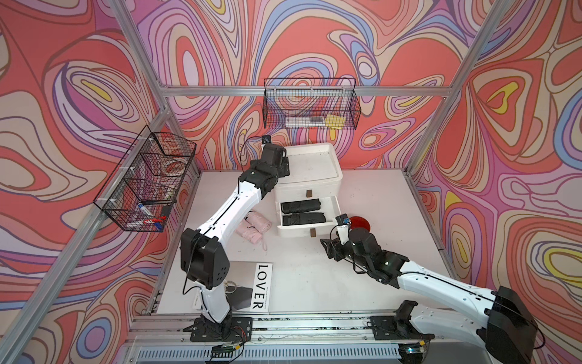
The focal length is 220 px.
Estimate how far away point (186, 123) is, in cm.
103.7
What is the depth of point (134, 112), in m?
0.784
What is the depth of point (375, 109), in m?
1.009
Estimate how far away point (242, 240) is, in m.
0.952
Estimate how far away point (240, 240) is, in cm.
95.6
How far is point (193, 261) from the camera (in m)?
0.501
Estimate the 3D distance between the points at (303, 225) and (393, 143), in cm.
67.4
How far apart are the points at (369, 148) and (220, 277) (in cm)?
96.3
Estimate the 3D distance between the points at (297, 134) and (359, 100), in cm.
32.1
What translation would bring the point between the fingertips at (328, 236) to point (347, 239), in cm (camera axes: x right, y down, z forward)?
4.5, -1.1, -9.3
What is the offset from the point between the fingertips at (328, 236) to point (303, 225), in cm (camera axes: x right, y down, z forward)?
-9.0, -3.7, 3.7
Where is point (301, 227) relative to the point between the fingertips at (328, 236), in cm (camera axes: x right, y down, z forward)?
-9.8, -3.1, 2.9
